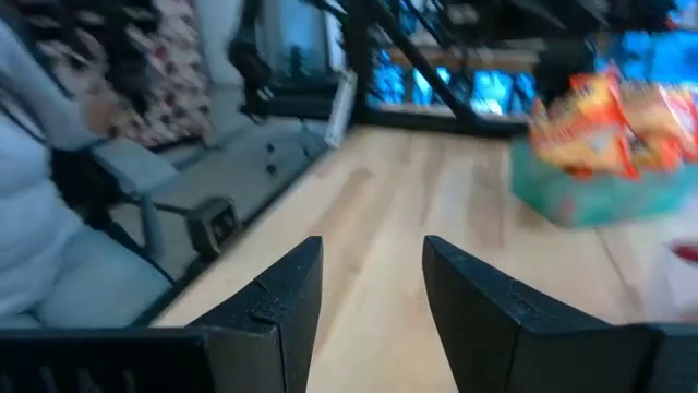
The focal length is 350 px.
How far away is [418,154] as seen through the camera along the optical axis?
56.4 centimetres

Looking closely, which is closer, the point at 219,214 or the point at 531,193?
the point at 219,214

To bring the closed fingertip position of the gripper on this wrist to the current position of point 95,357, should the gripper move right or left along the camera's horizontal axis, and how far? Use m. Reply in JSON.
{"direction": "left", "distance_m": 0.034}

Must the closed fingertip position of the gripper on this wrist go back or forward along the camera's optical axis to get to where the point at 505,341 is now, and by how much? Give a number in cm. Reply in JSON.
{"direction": "back", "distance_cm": 4.5}

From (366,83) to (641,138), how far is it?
462 millimetres

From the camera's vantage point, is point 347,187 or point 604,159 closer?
point 604,159

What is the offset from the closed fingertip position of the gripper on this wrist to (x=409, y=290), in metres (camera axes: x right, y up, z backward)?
(0.043, -0.065, -0.202)

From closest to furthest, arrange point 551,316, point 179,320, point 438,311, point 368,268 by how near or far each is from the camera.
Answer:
1. point 551,316
2. point 438,311
3. point 179,320
4. point 368,268

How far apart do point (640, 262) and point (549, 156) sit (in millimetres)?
130

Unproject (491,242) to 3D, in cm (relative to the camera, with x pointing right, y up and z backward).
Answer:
(14.8, -4.8, -36.5)

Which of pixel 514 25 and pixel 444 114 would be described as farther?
pixel 444 114

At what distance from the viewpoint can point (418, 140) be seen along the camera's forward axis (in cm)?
62.2

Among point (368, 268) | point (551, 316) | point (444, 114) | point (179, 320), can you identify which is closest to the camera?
point (551, 316)

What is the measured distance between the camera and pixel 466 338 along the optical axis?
0.258 ft

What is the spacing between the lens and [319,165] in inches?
21.31

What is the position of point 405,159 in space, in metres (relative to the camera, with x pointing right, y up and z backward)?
(0.088, 0.056, -0.549)

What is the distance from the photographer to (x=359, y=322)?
28.3cm

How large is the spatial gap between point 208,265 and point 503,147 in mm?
480

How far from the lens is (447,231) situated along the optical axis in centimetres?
38.4

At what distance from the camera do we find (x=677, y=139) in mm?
332

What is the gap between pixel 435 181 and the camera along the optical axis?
48.4cm

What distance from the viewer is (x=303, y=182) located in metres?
0.493

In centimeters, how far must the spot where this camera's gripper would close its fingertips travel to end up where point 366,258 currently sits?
24.5

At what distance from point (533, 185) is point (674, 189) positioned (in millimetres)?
151

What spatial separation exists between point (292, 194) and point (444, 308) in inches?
15.20

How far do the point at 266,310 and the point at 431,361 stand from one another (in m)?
0.227

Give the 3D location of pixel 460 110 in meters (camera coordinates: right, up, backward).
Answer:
(0.212, 0.160, -0.666)
